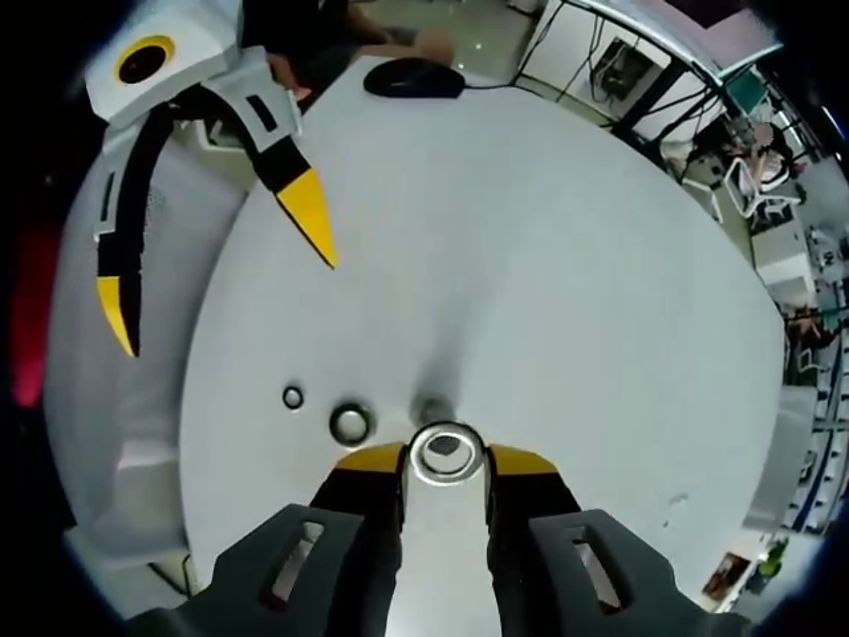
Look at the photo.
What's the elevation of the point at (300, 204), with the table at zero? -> It's 9.2cm up.
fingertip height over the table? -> The tips are 7.3cm up.
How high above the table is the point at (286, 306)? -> It's 0.0cm up.
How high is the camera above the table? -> It's 20.4cm up.
